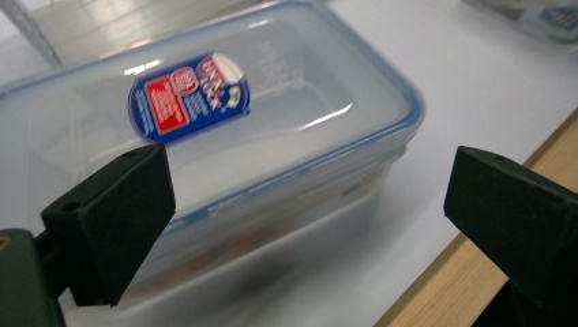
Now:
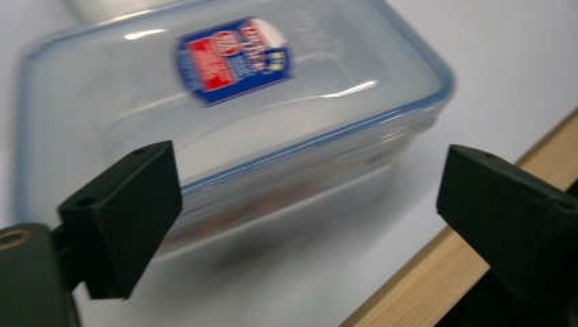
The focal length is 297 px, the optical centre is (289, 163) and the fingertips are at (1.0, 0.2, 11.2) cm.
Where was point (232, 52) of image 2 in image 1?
[188, 90]
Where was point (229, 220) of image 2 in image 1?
[194, 268]
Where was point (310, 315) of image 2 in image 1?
out of view
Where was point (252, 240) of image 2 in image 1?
[225, 286]
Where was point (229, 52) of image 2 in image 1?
[185, 91]
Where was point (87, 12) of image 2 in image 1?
[63, 57]
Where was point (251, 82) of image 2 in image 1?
[206, 121]
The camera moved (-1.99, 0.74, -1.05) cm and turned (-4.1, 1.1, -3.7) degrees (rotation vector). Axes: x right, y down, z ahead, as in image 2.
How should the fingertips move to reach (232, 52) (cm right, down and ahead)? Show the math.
Match in image 1: (188, 90)
Lens distortion: small
Corrected for the turn = (188, 90) rotated by (4.1, -1.1, 3.7) degrees = (185, 60)
Disparity in x = 185 - 232 = -47 px
Pixels from centre = 185 - 289 = -104 px
Depth = (focal length · move right - pixels from centre · move ahead) / disparity = (297 · (-1.99) - (-104) · (-1.05)) / (-47) = (-591.03 - 109.2) / (-47) = -700.23 / (-47) = 14.9 cm
Right of the camera = (x - centre x) · depth / focal length = (232 - 289) · 14.9 / 297 = -2.9 cm
Down from the camera = (y - centre y) · depth / focal length = (52 - 163) · 14.9 / 297 = -5.6 cm
Offset = (right, down, depth) - fingertips = (-2.9, -5.6, 14.9) - (1.0, 0.2, 11.2) = (-3.9, -5.8, 3.7) cm
Between the fingers? no
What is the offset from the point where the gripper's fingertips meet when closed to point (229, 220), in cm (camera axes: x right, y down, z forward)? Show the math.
Match in image 1: (194, 268)
Lens distortion: small
Corrected for the turn = (194, 268) rotated by (4.1, -1.1, 3.7) degrees = (184, 239)
Disparity in x = 184 - 229 = -45 px
Pixels from centre = 184 - 289 = -105 px
Depth = (focal length · move right - pixels from centre · move ahead) / disparity = (297 · (-1.99) - (-105) · (-1.05)) / (-45) = (-591.03 - 110.25) / (-45) = -701.28 / (-45) = 15.6 cm
Right of the camera = (x - centre x) · depth / focal length = (229 - 289) · 15.6 / 297 = -3.2 cm
Down from the camera = (y - centre y) · depth / focal length = (220 - 163) · 15.6 / 297 = 3.0 cm
Offset = (right, down, depth) - fingertips = (-3.2, 3.0, 15.6) - (1.0, 0.2, 11.2) = (-4.2, 2.8, 4.4) cm
Between the fingers? no
